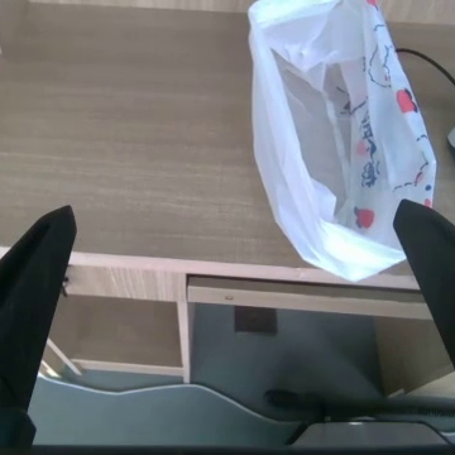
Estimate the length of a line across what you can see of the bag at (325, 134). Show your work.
Actual size ≈ 16.9 cm
Opposite edges: (255, 156), (417, 107)
Size in the image = √((417 − 255)² + (156 − 107)²) = 169 px
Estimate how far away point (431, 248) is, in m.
0.11
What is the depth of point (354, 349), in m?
1.08
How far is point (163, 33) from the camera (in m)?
0.65
